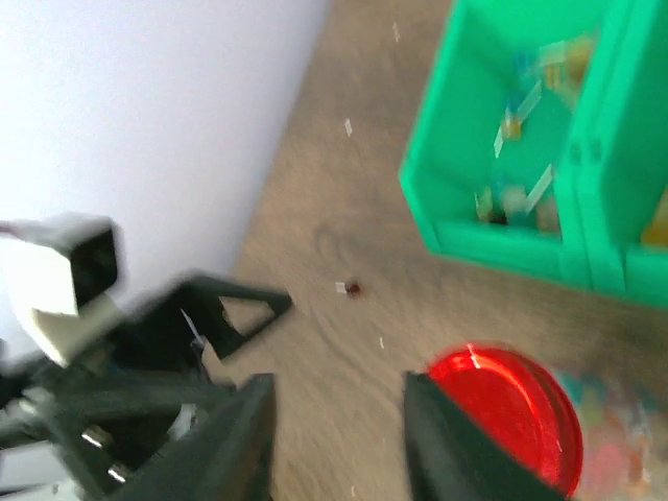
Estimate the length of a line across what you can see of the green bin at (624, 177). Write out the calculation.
Physical size ~ 12.1 cm
Edges: (622, 41), (622, 297)
Apparent size = 297 - 41 = 256 px
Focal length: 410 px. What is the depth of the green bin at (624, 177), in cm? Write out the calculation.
Distance from the camera = focal length * physical size / apparent size = 410 * 12.1 / 256 = 19.4 cm
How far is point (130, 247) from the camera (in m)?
0.652
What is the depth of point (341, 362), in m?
0.407
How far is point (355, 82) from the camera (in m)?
0.528
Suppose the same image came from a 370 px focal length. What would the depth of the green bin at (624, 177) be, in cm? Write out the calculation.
Distance from the camera = focal length * physical size / apparent size = 370 * 12.1 / 256 = 17.5 cm
